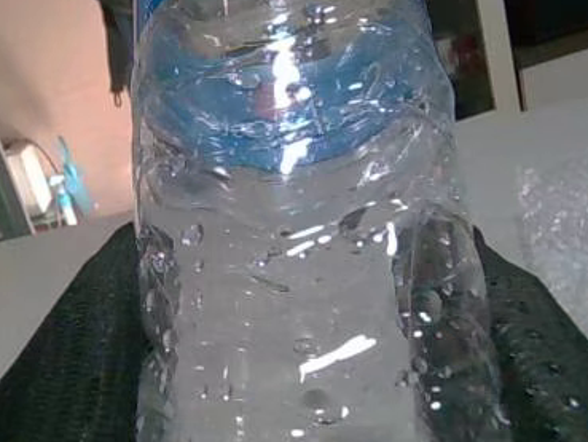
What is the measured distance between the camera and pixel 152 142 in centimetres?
9.0

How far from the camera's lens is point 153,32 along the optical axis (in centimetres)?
9.4

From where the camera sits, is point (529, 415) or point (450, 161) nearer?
point (529, 415)

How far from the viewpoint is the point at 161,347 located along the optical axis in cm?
7.4

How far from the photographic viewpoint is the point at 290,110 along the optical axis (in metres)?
0.09

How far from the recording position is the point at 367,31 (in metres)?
0.09

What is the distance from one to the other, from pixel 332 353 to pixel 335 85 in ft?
0.12

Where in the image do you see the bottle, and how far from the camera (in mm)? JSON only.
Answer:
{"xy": [292, 216], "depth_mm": 81}

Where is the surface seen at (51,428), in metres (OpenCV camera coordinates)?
(-0.023, 0.020, 0.060)

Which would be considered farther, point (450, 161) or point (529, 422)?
point (450, 161)

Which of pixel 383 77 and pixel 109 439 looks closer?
pixel 109 439

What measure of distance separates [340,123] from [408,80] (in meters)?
0.01

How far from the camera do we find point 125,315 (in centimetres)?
7.6

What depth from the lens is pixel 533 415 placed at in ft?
0.21

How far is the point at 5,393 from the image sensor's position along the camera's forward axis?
2.51 inches

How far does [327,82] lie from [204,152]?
0.02m

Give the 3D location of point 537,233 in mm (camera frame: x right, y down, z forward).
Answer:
(133, 7, 372)

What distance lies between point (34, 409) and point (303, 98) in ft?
0.17
